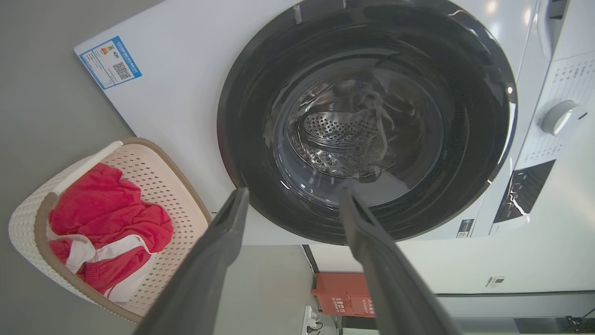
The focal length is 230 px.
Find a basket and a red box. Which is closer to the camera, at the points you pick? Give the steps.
Basket: pixel (154, 182), depth ≈ 49.2 cm
Red box: pixel (343, 298), depth ≈ 188.2 cm
Compare the depths: 49.2 < 188.2
Closer: basket
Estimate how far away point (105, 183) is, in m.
0.452
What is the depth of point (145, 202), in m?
0.522
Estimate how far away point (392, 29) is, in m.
0.319
